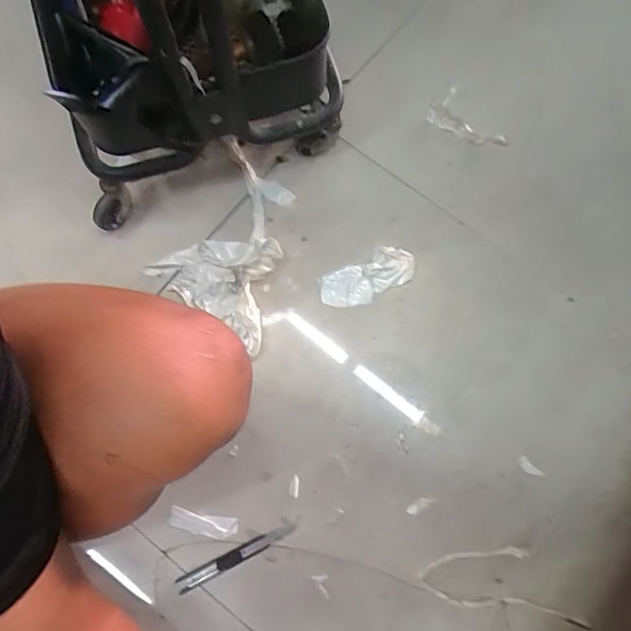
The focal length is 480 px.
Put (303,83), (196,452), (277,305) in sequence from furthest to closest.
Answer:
(277,305)
(303,83)
(196,452)

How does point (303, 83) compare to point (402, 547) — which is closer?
point (303, 83)

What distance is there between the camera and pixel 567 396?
0.639 metres

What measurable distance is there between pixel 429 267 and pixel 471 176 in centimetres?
15.1

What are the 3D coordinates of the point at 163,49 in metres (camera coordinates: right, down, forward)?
(-0.141, -0.247, 0.447)

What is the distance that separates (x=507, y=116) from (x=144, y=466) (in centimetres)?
80.9

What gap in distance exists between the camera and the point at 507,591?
591 millimetres

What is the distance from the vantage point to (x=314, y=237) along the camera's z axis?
71.4 cm

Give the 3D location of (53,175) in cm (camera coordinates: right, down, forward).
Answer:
(-41.1, -22.0, 75.5)

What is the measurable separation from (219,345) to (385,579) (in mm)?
455

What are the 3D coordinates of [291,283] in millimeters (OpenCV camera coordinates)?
(-35, -46, 688)

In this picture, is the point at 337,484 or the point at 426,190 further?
the point at 426,190

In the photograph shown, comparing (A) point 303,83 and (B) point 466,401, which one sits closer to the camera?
(A) point 303,83

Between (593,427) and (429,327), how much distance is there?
247mm

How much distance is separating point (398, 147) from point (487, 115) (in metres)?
0.198

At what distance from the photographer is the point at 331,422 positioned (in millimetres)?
644

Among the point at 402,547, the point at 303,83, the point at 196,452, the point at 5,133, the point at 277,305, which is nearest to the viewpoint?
the point at 196,452

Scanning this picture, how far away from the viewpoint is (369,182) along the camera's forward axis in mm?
734

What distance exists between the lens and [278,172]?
733mm

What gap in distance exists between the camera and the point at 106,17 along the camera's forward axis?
0.576 metres

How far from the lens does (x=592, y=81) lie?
0.744 meters

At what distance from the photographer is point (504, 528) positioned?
61.0 cm

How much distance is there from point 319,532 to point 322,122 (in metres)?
0.538
